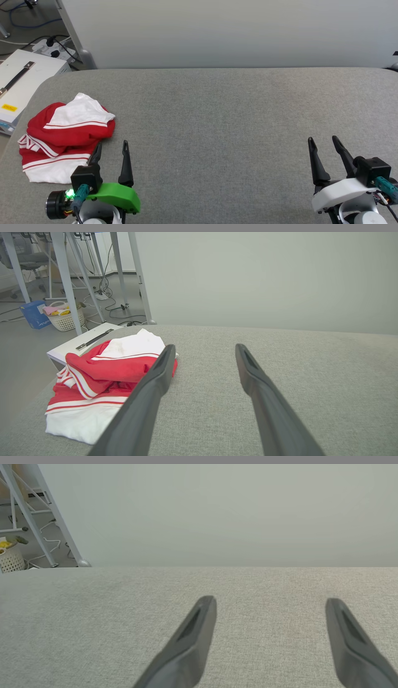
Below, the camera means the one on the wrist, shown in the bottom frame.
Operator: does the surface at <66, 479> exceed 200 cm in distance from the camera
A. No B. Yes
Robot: A
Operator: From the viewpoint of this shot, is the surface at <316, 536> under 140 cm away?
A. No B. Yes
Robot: B
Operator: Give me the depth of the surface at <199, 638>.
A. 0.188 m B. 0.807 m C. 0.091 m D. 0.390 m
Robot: C
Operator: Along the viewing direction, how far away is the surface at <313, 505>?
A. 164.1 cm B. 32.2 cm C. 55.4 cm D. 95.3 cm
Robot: C
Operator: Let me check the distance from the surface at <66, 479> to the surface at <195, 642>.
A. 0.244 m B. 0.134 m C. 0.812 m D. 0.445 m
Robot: C
